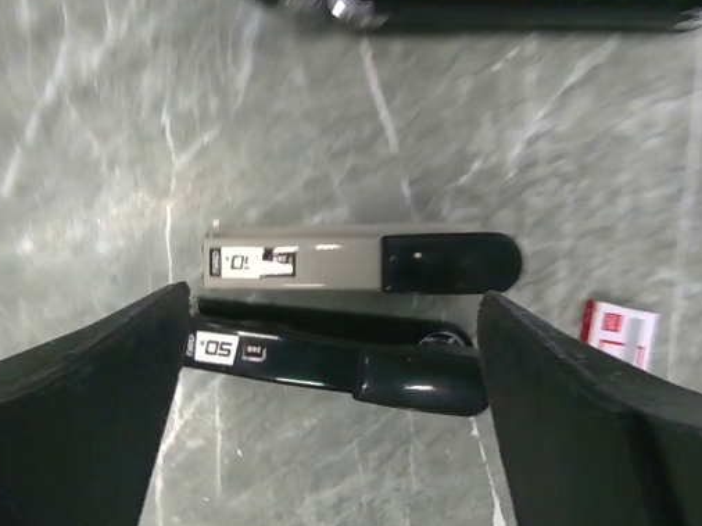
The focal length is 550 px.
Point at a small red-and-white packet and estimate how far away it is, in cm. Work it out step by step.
Position in the image: (619, 331)
Edges: (582, 326), (654, 342)
Span in the image = sqrt((654 - 582)^2 + (342 - 326)^2) = 74 px
True span ≈ 4.2 cm
Distance = focal length * true span / span in the image = 550 * 4.2 / 74 = 31.2 cm
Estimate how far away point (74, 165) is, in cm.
26.6
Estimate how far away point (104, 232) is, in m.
0.269
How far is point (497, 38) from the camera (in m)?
0.295
